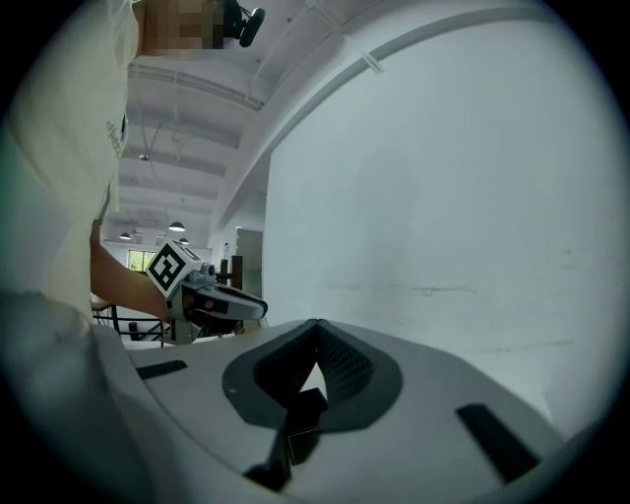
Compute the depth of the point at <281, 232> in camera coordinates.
87 centimetres, roughly.
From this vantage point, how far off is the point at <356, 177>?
49 centimetres.
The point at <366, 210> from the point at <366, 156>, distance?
Roughly 21 centimetres.
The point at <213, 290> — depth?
The depth is 20 centimetres.
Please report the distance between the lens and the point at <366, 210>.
Approximately 46 centimetres.
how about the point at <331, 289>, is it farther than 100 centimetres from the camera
no
